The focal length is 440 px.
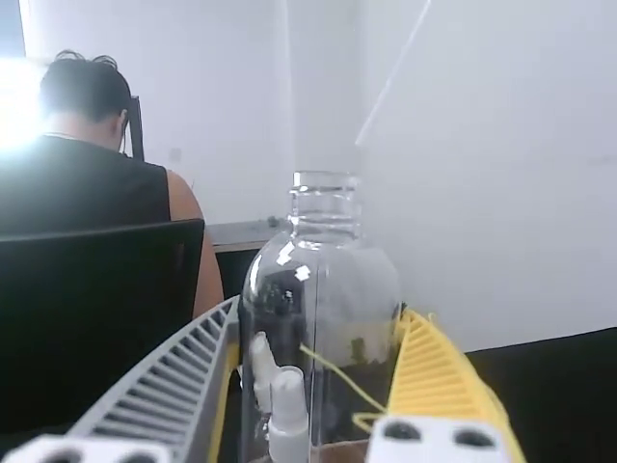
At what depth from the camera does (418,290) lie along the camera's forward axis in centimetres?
137.3

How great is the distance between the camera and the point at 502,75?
3.170ft

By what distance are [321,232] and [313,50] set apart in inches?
77.48

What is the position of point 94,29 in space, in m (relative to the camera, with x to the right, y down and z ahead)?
(-0.914, -0.889, 1.992)

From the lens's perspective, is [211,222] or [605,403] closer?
[605,403]

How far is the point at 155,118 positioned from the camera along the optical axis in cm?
204.4

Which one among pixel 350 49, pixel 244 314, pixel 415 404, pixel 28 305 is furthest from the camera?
pixel 350 49

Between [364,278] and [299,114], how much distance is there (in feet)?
7.035

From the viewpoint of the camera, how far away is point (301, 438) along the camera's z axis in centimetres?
11.3

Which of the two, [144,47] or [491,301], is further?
[144,47]

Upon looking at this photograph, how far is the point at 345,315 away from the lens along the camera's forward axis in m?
0.111

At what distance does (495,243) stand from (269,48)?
144.9 centimetres

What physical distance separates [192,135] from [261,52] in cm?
50.1

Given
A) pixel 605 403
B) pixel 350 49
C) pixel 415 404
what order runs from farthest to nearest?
pixel 350 49 → pixel 605 403 → pixel 415 404

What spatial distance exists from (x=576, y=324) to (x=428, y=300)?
50.8cm

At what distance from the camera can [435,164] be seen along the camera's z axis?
47.91 inches

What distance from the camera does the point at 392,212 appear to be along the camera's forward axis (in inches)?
57.21

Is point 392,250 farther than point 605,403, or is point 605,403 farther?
point 392,250

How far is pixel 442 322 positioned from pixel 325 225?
1261 millimetres

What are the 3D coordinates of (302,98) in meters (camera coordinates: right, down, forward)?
(0.025, -0.616, 2.126)

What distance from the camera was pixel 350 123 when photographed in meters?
1.669

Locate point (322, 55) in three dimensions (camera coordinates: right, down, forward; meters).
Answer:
(0.107, -0.714, 1.841)

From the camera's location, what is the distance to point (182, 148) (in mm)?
2063
